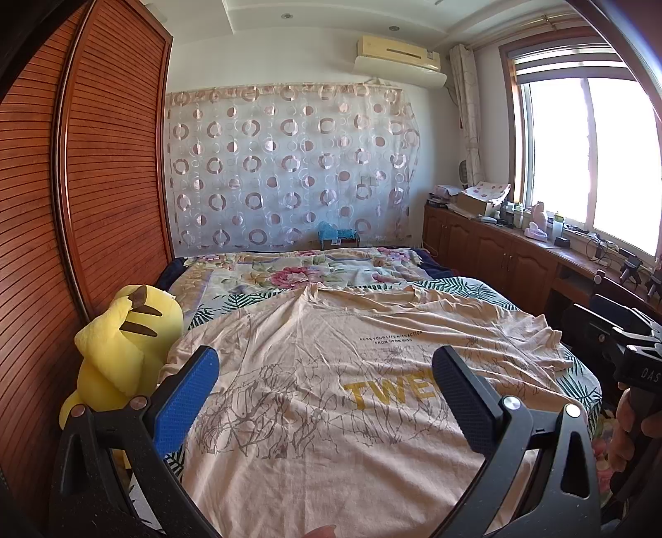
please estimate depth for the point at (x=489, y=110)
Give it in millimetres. 1512 millimetres
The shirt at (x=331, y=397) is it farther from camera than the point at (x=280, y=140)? no
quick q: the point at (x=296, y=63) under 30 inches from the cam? no
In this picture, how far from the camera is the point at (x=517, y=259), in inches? 49.3 inches
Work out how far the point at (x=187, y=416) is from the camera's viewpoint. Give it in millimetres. 74 millimetres
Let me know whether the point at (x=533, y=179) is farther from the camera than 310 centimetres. no
